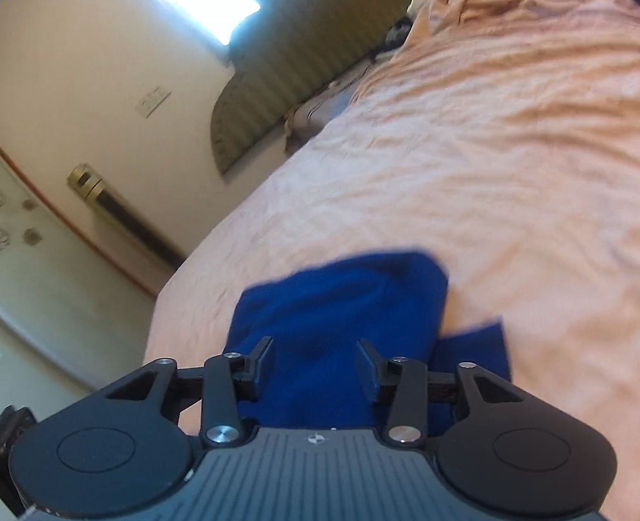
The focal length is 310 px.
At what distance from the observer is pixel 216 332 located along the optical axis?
38.9cm

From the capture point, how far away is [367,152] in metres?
0.45

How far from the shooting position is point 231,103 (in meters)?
1.30

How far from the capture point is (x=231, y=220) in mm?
675

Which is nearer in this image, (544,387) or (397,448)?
(397,448)

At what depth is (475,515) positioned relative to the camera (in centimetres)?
3.3

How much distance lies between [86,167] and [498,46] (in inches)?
57.96

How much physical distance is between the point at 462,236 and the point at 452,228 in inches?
0.62

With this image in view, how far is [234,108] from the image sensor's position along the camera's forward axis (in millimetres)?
1317

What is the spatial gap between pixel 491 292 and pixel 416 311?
5.6 cm

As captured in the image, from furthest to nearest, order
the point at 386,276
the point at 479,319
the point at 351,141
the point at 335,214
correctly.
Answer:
the point at 351,141
the point at 335,214
the point at 386,276
the point at 479,319

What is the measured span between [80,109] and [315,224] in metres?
1.52

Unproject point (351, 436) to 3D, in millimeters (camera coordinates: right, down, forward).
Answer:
(7, 36, 57)

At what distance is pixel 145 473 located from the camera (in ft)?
0.13

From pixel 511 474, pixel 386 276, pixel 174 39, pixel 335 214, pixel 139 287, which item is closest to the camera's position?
pixel 511 474

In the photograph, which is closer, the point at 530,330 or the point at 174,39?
the point at 530,330

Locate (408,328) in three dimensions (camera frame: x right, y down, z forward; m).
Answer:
(0.056, 0.043, 0.186)

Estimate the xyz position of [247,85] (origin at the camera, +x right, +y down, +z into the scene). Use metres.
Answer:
(-0.345, -0.842, 1.291)

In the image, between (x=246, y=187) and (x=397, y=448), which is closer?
(x=397, y=448)

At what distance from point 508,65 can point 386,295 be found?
441 mm

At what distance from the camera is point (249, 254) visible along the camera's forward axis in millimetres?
483

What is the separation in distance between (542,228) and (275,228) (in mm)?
378

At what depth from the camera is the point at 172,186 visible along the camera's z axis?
1388 mm
